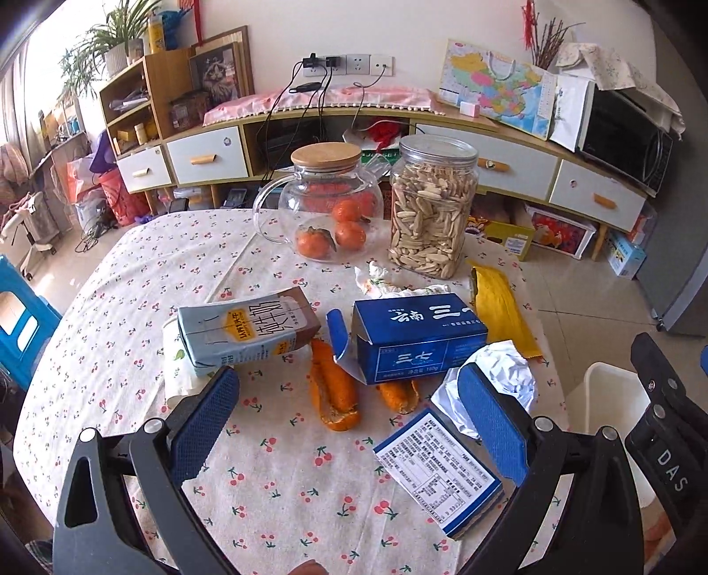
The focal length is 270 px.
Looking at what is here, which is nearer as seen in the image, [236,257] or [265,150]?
[236,257]

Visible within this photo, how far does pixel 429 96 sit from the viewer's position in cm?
64.9

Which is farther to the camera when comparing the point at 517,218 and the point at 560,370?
the point at 517,218

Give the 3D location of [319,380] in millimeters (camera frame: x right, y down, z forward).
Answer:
(-24, 74, 221)

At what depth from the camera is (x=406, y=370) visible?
0.204m

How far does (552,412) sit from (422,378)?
148mm

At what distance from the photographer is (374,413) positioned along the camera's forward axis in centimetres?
21.5

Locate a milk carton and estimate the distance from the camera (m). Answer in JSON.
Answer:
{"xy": [244, 327], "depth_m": 0.208}

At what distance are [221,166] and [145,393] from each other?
0.891m

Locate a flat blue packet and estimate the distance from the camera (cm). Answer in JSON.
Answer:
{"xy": [438, 469], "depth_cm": 16.1}

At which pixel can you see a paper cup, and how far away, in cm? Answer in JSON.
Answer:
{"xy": [177, 367], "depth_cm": 19.1}

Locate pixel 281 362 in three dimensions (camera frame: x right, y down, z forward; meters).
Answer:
(-0.065, 0.067, 0.252)

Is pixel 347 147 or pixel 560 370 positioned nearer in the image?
pixel 347 147

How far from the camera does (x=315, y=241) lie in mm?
331

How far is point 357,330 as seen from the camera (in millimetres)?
207

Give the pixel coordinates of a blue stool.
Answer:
(22,319)

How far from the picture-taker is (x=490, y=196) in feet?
3.034

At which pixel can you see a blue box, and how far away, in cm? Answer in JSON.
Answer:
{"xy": [416, 336], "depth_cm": 19.8}

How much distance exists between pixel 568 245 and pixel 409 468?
1.102m

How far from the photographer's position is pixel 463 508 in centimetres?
13.6

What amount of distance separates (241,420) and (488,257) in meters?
0.360

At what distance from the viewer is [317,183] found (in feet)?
0.953

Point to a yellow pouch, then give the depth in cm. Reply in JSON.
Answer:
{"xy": [500, 310], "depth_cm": 25.6}
